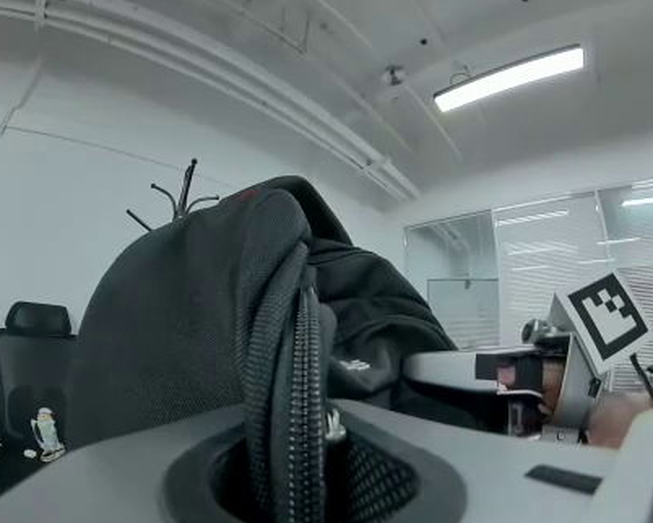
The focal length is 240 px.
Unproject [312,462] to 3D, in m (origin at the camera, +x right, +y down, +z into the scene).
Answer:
(-0.003, 0.063, 0.063)

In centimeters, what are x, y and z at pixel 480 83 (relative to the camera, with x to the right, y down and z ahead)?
(114.4, -130.1, 146.5)

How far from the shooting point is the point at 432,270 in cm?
318.2

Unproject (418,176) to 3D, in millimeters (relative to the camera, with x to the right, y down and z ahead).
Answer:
(1228, -1137, 3150)

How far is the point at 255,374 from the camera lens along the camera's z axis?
0.080m

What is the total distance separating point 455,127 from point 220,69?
8.766 feet

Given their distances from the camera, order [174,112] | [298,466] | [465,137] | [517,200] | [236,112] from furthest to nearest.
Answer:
[465,137] > [517,200] > [236,112] > [174,112] > [298,466]

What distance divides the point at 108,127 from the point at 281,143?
1.512 metres

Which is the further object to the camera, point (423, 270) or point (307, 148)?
point (423, 270)

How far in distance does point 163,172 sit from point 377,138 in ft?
8.331

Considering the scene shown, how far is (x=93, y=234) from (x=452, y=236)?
11.783ft

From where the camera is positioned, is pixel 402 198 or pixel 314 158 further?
pixel 402 198

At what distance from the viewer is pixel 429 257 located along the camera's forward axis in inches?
126.81

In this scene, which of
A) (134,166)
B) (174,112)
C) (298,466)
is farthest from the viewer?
(174,112)

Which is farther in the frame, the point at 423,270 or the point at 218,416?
the point at 423,270

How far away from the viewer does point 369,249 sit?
10.099 feet

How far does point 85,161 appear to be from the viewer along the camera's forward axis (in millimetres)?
1048

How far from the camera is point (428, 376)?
17.4 centimetres

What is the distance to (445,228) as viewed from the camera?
303.1 cm

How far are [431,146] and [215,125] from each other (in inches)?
103.52

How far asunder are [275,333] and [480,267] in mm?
3248

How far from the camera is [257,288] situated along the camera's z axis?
101 millimetres

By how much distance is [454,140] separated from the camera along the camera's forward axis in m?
2.805
